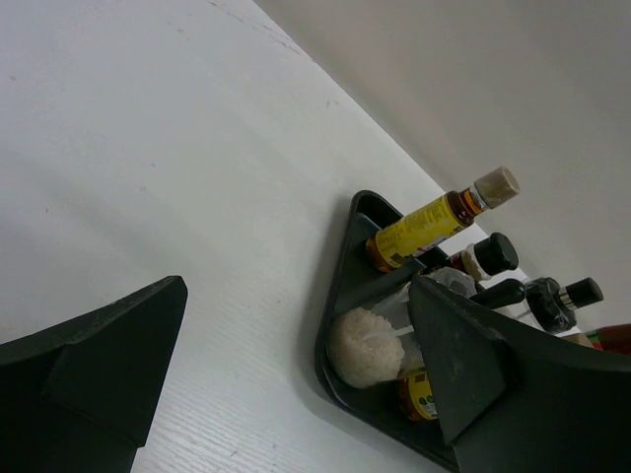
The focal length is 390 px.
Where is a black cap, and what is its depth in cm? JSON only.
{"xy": [496, 255], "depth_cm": 36.4}
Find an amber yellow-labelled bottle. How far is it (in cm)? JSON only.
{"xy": [424, 229], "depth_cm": 35.5}
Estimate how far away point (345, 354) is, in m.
0.295
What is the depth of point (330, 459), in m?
0.267
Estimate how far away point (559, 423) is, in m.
0.061
